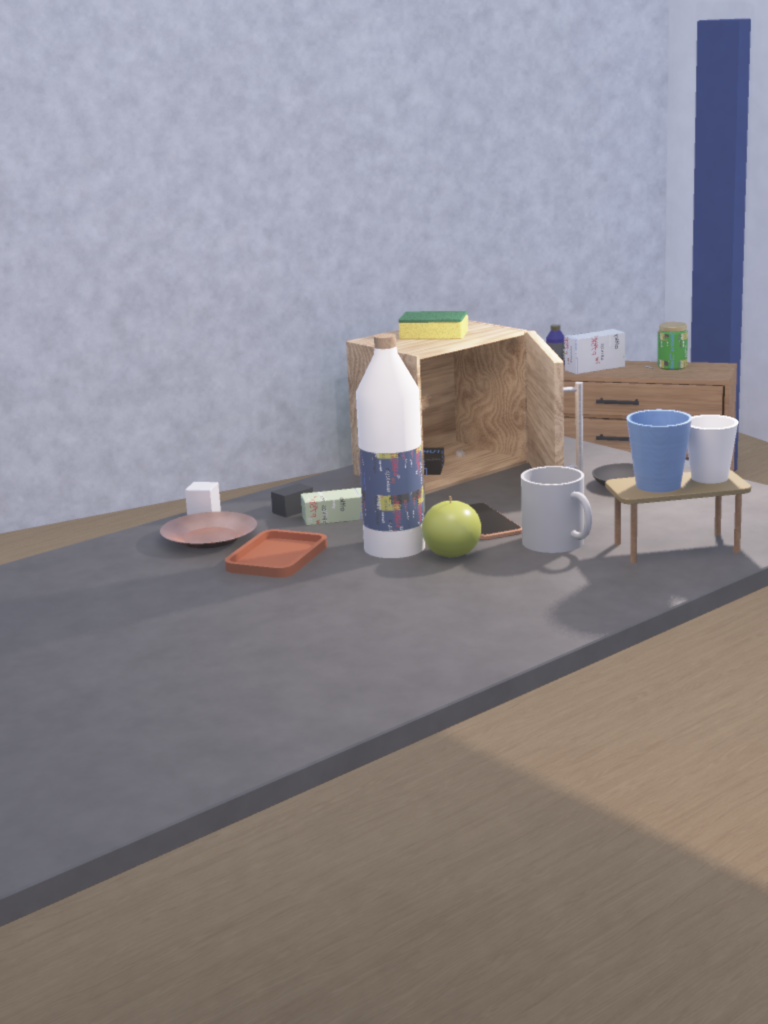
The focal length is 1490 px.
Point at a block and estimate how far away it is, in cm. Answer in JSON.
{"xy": [289, 499], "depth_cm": 230.2}
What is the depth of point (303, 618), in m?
1.92
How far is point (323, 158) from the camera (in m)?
5.01
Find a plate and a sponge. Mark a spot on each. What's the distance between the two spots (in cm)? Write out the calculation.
Plate: pixel (208, 528), depth ≈ 226.1 cm
Sponge: pixel (433, 325), depth ≈ 241.2 cm
Offset across the image ≈ 47.6 cm
Depth offset = 241.2 − 226.1 = 15.1 cm
Total distance = √(offset across the image² + depth offset²) = √(47.6² + 15.1²) = 49.9 cm
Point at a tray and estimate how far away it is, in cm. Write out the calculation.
Location: (276, 553)
Opposite edges: (230, 554), (317, 554)
Apparent size = 317 − 230 = 87 px
True size ≈ 12.4 cm
Distance = focal length × true size / apparent size = 1490 × 12.4 / 87 = 212.4 cm
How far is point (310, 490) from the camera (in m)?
2.33
